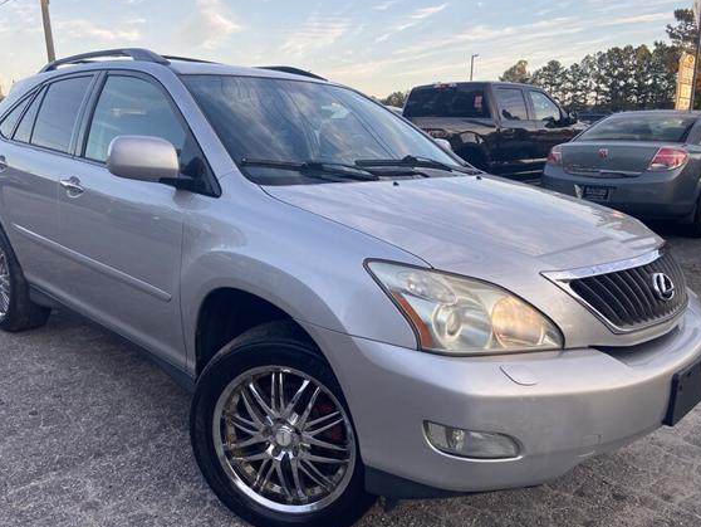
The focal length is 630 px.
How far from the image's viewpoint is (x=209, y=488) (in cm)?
257

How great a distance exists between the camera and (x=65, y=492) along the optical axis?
2500mm

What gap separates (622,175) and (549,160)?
93 centimetres

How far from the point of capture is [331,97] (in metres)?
3.44

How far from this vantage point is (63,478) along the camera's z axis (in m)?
2.60

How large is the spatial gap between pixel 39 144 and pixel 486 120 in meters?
7.37

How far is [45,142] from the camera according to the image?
12.0 ft

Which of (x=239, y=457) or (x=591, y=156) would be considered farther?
(x=591, y=156)

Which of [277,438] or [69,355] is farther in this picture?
[69,355]

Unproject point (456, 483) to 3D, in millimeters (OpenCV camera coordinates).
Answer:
(311, 646, 1868)

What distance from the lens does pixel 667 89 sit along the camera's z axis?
2380 inches

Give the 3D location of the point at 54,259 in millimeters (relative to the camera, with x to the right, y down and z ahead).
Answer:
(-1659, -21, 3477)

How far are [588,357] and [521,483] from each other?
430 millimetres

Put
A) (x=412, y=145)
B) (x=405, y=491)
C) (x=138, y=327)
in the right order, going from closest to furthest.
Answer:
(x=405, y=491), (x=138, y=327), (x=412, y=145)

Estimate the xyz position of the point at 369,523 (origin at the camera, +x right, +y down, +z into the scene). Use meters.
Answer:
(0.07, 0.97, 2.36)

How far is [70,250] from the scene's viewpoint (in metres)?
3.28

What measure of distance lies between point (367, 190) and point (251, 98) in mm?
833

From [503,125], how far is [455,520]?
8299mm

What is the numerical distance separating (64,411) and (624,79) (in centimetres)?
7777

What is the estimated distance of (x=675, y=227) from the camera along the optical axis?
26.3ft

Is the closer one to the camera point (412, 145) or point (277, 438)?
point (277, 438)

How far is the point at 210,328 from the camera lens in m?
2.55

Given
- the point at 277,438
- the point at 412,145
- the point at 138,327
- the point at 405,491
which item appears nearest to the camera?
the point at 405,491
